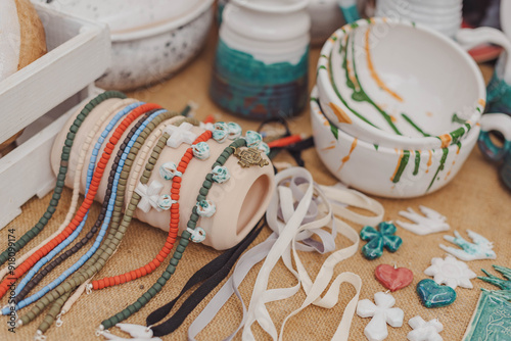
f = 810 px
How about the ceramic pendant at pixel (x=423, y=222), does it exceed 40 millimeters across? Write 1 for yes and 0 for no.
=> 0
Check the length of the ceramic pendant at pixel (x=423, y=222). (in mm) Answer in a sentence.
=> The object referred to as the ceramic pendant at pixel (x=423, y=222) is roughly 44 millimeters long.
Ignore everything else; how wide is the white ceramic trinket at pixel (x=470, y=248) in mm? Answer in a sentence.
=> Edge to edge, the white ceramic trinket at pixel (x=470, y=248) spans 25 millimeters.
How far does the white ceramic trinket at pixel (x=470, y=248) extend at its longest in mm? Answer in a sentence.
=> The real-world length of the white ceramic trinket at pixel (x=470, y=248) comes to approximately 45 millimeters.
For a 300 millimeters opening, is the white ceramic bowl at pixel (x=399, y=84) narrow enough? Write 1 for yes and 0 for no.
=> 1
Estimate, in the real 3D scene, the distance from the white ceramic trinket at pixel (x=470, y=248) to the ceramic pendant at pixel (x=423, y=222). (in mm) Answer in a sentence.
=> Going straight from the white ceramic trinket at pixel (x=470, y=248) to the ceramic pendant at pixel (x=423, y=222) covers 46 millimeters.
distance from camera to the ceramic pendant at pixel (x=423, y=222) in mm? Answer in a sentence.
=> The z-distance from the camera to the ceramic pendant at pixel (x=423, y=222) is 705 millimeters.
